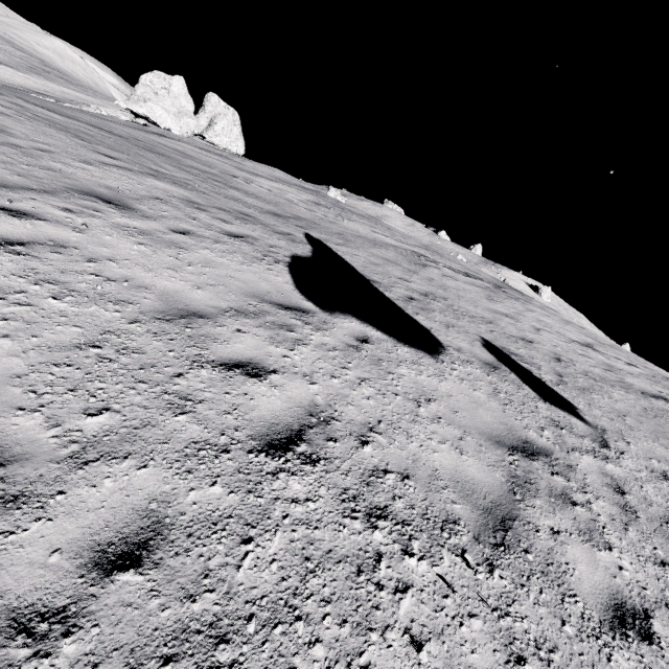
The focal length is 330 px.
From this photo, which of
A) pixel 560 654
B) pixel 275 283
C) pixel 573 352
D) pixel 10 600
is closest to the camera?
pixel 10 600

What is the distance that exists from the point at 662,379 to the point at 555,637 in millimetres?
15348

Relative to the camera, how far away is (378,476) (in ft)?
10.3

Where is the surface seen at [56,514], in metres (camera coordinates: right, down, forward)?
(-1.59, 1.03, 1.92)

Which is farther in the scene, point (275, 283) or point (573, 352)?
point (573, 352)

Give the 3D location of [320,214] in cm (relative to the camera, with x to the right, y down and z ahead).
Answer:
(-69, -588, 1642)

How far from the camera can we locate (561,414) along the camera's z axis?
6.16 meters

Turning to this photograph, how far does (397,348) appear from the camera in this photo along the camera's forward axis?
580cm

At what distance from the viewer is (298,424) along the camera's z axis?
10.8 feet

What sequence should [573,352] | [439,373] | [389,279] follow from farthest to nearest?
[573,352], [389,279], [439,373]

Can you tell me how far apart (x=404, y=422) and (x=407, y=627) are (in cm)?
208

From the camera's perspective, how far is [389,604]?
2.20 m

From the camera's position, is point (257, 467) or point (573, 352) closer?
point (257, 467)

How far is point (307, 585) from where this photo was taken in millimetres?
2109

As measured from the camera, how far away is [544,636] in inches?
95.6

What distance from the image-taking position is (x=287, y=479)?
2717 mm

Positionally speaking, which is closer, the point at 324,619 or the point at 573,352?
the point at 324,619

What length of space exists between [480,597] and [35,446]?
10.8 feet

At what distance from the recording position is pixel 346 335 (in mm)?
5465

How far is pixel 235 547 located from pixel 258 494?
403 mm

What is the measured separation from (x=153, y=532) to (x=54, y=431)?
1.03 metres

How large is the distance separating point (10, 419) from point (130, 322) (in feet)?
4.98

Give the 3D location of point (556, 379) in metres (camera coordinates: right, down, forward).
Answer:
(5.22, 1.07, 7.87)
